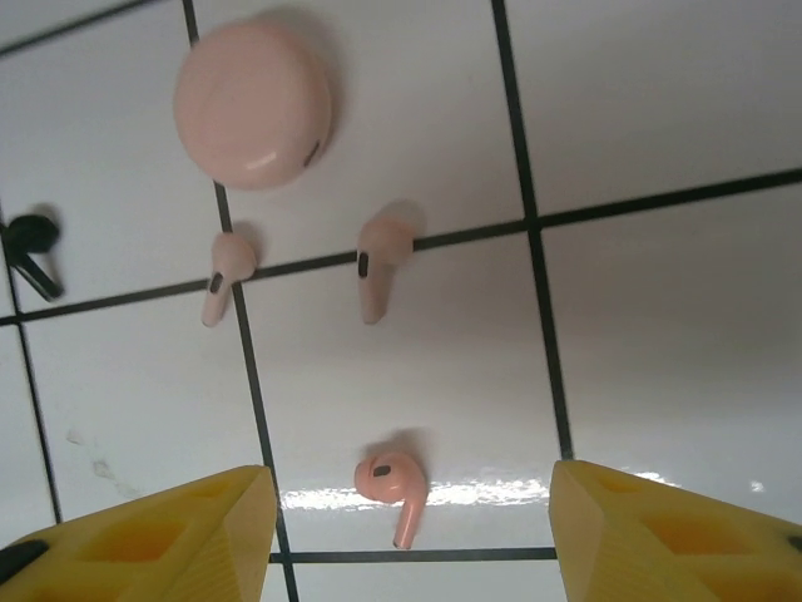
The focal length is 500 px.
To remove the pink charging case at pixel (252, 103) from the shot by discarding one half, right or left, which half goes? left
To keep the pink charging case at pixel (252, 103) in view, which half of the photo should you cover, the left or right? right
